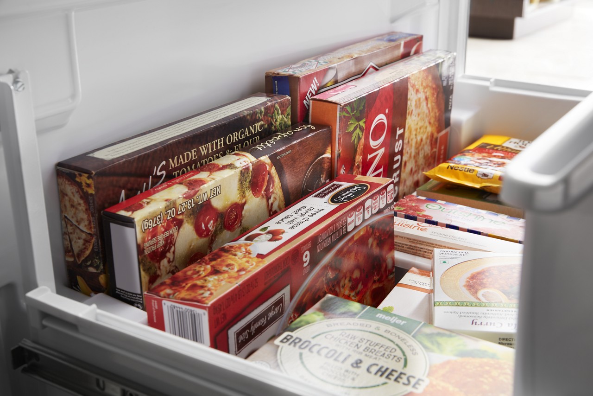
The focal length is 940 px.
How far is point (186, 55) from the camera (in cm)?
104.4
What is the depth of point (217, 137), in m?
1.005
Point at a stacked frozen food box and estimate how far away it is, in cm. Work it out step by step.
Location: (338, 68)
Edge pixels: (268, 92), (421, 36)
Size in the image = √((421 − 268)² + (92 − 36)²) = 163 px
Real size ≈ 20.3 cm
Distance = focal length × real size / size in the image = 940 × 20.3 / 163 = 117.1 cm
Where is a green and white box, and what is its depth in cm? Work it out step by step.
Location: (477, 294)
Edge pixels: (438, 249), (514, 346)
Size in the image = √((514 − 438)² + (346 − 249)²) = 123 px
Real size ≈ 12.8 cm
Distance = focal length × real size / size in the image = 940 × 12.8 / 123 = 97.8 cm
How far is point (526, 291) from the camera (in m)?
0.676
